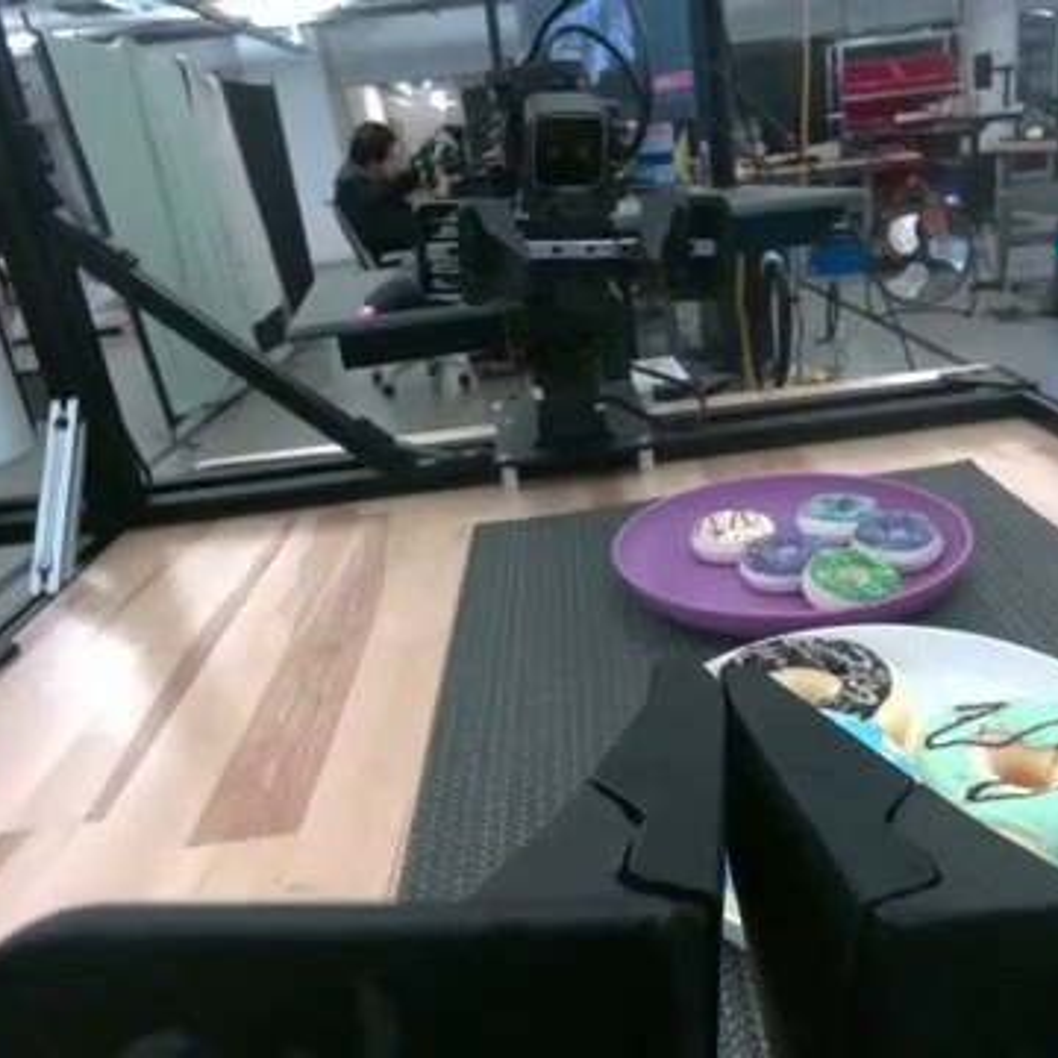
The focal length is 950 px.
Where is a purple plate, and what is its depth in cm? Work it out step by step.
Location: (645, 542)
Edge pixels: (620, 572), (970, 532)
Size in the image = √((970 − 620)² + (572 − 532)²) = 352 px
Actual size ≈ 19.4 cm
Distance from the camera = focal length × actual size ÷ size in the image = 950 × 19.4 ÷ 352 = 52.4 cm
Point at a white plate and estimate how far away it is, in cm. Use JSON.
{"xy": [953, 665], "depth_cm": 41.5}
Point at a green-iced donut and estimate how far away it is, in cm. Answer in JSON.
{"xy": [1024, 762], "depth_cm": 32.4}
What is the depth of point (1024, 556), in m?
0.531
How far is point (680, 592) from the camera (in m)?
0.526
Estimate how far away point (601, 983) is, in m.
0.035
